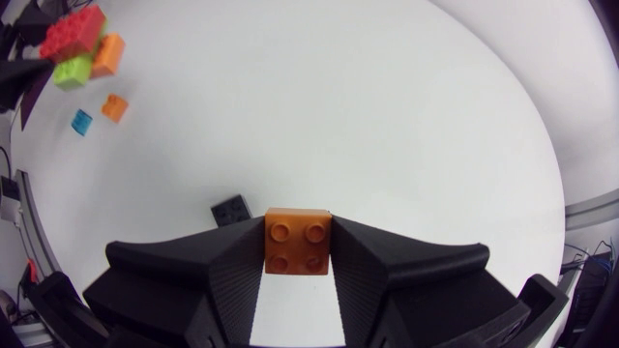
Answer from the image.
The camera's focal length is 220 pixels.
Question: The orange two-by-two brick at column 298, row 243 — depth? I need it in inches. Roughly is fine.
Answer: approx. 4 inches

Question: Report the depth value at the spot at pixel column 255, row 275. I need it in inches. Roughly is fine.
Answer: approx. 3 inches

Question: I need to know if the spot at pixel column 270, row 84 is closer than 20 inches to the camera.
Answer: yep

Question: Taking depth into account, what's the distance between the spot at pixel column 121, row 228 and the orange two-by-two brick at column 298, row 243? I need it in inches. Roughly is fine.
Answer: approx. 9 inches

